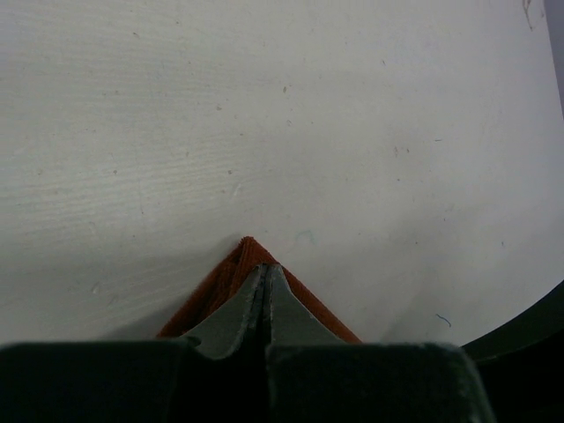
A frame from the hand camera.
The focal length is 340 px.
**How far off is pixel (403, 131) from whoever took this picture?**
It's about 25.2 centimeters away.

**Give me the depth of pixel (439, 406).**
I'd estimate 3.0 centimeters.

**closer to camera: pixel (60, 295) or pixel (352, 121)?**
Closer: pixel (60, 295)

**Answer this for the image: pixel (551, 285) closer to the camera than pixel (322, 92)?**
no

